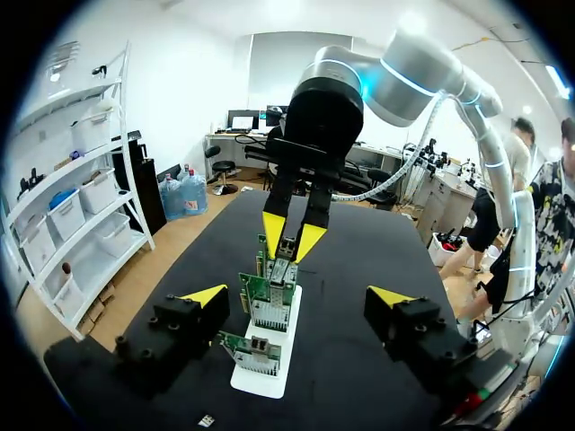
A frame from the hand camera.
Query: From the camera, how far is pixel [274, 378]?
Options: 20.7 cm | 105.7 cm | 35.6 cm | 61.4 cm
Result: 20.7 cm
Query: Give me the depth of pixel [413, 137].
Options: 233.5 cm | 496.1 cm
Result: 233.5 cm
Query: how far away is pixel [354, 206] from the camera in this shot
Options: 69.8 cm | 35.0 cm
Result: 69.8 cm
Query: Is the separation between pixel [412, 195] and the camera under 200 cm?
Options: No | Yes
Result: No
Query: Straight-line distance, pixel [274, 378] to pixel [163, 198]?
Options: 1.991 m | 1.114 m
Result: 1.991 m
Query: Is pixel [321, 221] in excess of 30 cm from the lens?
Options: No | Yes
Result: No
